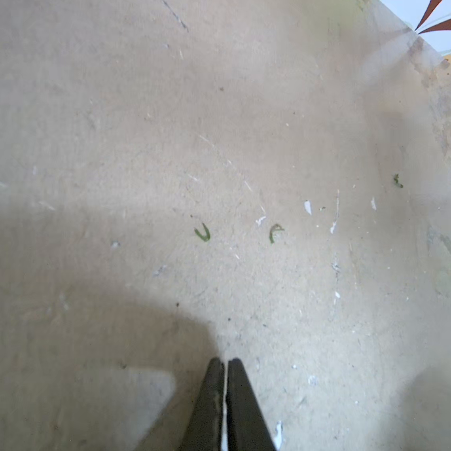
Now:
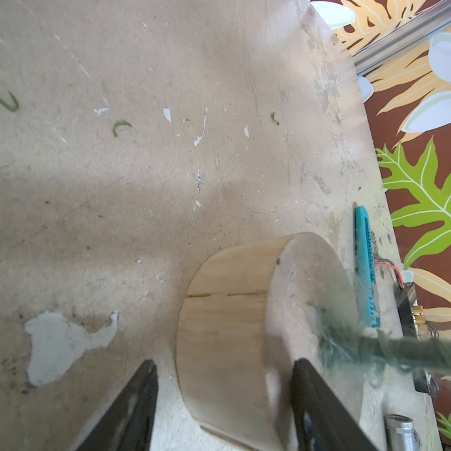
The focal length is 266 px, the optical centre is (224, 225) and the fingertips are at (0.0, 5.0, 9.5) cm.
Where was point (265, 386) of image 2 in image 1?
out of view
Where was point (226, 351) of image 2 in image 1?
out of view
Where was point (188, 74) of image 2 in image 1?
[321, 160]
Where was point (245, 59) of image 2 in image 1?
[367, 125]
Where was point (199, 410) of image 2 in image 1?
out of view
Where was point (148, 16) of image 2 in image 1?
[288, 115]
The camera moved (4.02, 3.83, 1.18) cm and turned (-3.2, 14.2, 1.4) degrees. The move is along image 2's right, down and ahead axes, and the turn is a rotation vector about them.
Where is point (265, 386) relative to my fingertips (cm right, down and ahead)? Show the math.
Same point in image 1: out of view, so can't triangulate
Depth by eye ≈ 9.0 cm
Right of the camera ≈ 1.4 cm
Down from the camera ≈ 5.1 cm
From the fingertips = (right, down, depth) - fingertips = (1.4, 5.1, 9.0) - (0.0, 5.0, 9.5) = (1.4, 0.1, -0.5) cm
Would closing now pinch that exact spot? yes
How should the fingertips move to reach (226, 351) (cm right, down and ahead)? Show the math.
Same point in image 1: out of view, so can't triangulate
Depth by eye ≈ 10.2 cm
Right of the camera ≈ 0.1 cm
Down from the camera ≈ 4.5 cm
From the fingertips = (right, down, depth) - fingertips = (0.1, 4.5, 10.2) - (0.0, 5.0, 9.5) = (0.1, -0.5, 0.7) cm
Would closing now pinch that exact spot? maybe
